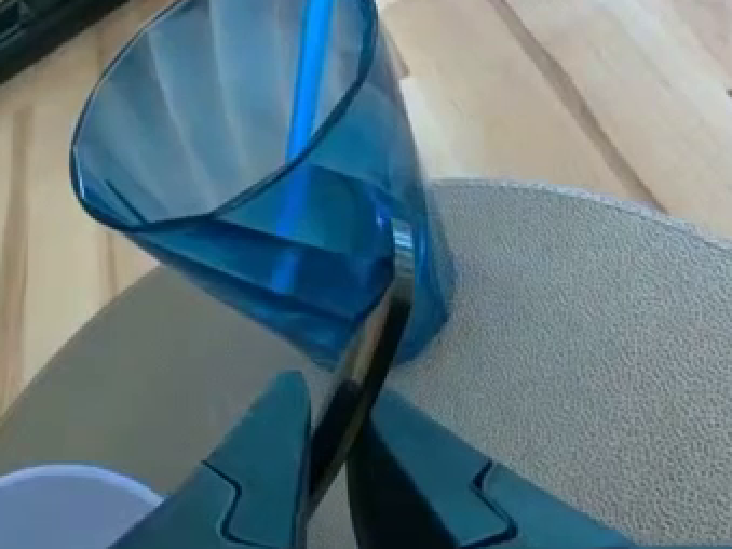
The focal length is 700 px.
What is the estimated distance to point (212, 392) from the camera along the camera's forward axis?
0.874 ft

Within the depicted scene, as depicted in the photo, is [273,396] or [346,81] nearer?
[273,396]

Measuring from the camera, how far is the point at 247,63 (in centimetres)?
20.7

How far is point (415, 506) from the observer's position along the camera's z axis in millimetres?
71

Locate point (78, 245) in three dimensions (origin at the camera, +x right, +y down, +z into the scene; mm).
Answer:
(-148, -15, 346)

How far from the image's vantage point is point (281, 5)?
7.71 inches

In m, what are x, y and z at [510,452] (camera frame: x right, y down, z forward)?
(0.042, 0.053, 0.215)

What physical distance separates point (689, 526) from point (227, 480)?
160mm

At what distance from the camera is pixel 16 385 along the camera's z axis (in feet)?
1.02

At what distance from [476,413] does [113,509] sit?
113 mm

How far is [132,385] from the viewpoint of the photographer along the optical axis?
284mm

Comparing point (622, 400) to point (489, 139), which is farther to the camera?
point (489, 139)

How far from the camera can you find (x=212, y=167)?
0.692 feet

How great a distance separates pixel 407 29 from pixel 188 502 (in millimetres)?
303

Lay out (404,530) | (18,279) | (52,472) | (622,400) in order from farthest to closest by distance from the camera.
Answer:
(18,279) > (622,400) > (52,472) > (404,530)

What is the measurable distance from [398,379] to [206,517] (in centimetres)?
18.1

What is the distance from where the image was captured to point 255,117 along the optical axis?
8.40 inches

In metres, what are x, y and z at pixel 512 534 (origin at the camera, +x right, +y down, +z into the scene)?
(0.012, 0.022, 0.062)

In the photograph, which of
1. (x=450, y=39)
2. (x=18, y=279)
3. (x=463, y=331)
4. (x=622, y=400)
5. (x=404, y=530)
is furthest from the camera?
(x=18, y=279)

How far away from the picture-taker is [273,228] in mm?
158

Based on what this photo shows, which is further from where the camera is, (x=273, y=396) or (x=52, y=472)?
(x=52, y=472)

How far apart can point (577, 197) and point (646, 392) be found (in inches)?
2.89

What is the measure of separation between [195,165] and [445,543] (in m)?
0.17
